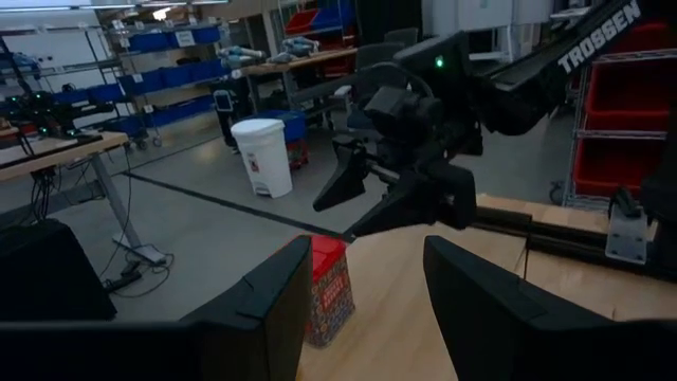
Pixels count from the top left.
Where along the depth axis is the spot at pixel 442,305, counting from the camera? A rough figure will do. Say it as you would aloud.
Nine centimetres

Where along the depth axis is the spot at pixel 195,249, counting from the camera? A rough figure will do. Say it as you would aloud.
Two hundred twenty-nine centimetres

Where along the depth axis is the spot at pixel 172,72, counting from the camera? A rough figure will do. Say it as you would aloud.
Five hundred three centimetres

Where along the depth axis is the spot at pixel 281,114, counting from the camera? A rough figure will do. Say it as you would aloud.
Three hundred twenty centimetres

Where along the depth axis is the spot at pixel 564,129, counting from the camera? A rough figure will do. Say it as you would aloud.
Three hundred thirty-seven centimetres

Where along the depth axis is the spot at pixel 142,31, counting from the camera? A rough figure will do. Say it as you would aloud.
Four hundred sixty-eight centimetres

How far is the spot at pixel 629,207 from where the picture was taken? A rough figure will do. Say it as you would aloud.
Sixty-four centimetres

